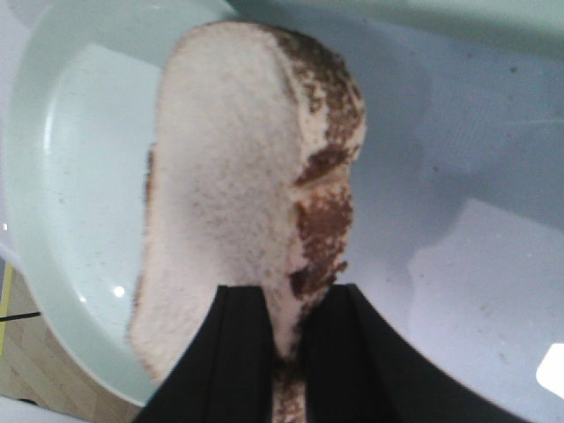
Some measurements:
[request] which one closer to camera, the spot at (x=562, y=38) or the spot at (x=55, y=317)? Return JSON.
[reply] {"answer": "spot at (x=562, y=38)"}
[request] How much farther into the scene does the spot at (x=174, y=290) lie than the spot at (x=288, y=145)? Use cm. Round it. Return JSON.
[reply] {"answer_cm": 6}
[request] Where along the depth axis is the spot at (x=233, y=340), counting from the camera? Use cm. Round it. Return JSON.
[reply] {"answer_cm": 9}
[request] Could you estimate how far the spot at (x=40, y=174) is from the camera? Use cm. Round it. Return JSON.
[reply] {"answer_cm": 24}
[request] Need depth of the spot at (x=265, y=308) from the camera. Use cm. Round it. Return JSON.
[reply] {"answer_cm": 10}
